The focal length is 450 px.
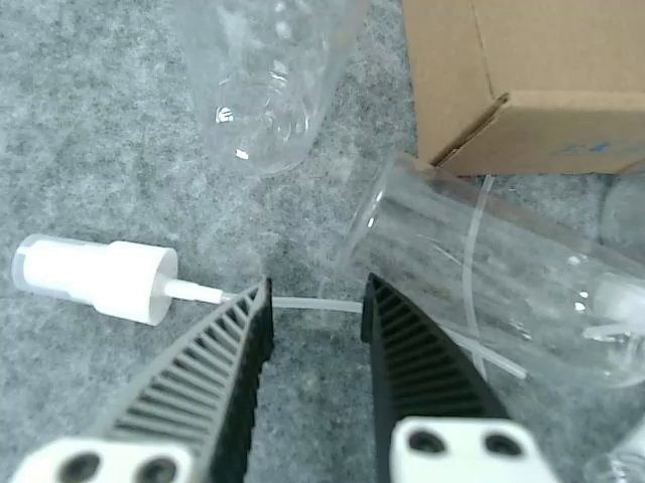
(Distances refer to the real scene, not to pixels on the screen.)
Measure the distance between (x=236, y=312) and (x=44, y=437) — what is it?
0.087m

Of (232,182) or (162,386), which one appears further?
(232,182)

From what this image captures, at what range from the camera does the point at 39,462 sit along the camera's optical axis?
0.072m

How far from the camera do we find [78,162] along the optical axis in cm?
17.4

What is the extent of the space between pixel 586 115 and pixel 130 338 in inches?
6.37

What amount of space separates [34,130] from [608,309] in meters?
0.221

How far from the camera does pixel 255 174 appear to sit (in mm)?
175

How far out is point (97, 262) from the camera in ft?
0.478

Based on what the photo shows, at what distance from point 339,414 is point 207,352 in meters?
0.070

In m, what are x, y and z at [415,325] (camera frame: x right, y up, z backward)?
(0.024, -0.021, -0.115)

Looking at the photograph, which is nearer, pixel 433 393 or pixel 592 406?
pixel 433 393

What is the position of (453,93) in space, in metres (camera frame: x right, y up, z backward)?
(0.044, 0.050, -0.152)

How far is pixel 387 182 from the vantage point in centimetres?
17.1

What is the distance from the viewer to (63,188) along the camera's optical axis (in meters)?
0.171

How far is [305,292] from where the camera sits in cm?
16.7

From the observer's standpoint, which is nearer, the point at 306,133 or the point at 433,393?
the point at 433,393

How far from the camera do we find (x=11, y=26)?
184 mm

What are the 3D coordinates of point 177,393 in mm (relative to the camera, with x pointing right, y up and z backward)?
(-29, -31, -93)

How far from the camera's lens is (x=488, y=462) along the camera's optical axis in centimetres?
7.3

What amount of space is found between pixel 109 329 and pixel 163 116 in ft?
0.275

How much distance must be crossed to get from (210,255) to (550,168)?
136 millimetres
